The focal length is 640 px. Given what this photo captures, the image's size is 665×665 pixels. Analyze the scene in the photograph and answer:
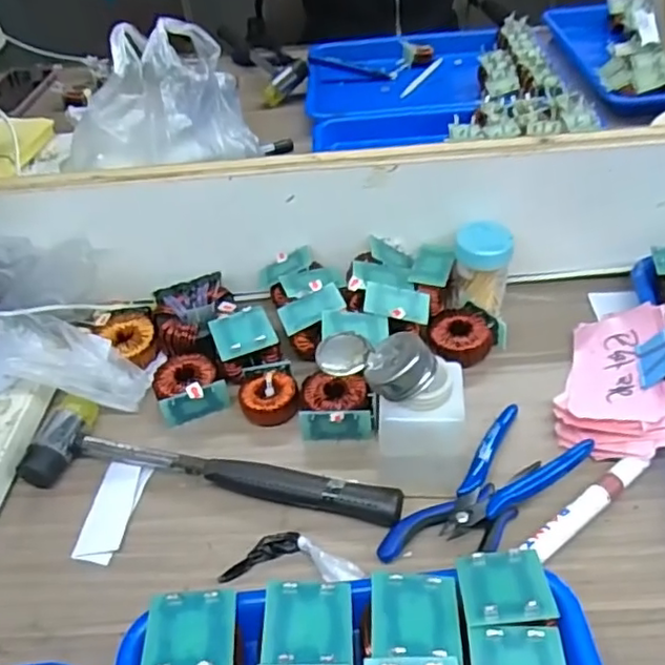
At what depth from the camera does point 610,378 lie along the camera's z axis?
0.471 m

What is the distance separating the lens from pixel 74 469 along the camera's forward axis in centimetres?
46.8

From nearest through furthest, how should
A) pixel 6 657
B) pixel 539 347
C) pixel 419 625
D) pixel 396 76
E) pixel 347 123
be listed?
pixel 419 625
pixel 6 657
pixel 539 347
pixel 347 123
pixel 396 76

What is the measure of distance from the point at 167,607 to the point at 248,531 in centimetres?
9.1

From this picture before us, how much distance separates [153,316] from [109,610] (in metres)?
0.234

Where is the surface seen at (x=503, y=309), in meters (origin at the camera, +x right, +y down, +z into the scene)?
(0.151, -0.020, 0.567)

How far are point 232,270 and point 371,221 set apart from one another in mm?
128

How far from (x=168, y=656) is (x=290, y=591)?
0.067m

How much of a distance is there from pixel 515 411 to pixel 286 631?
0.232 metres

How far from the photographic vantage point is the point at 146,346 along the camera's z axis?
0.528 metres

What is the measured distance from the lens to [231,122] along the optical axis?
677 mm

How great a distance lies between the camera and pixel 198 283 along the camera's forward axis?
553 millimetres

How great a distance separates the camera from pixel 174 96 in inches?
23.82

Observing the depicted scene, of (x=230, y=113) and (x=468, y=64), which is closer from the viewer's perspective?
(x=230, y=113)

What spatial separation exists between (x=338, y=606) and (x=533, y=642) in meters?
0.098

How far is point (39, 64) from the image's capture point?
109.5 centimetres

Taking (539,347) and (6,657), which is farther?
(539,347)

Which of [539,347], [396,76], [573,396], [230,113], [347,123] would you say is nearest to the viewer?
[573,396]

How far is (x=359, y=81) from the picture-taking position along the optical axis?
948mm

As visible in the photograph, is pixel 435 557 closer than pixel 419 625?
No

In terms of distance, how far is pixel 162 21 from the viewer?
24.95 inches

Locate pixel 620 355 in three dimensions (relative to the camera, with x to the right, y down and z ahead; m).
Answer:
(0.216, 0.017, 0.481)

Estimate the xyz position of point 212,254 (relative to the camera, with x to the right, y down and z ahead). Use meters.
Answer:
(-0.103, -0.067, 0.556)
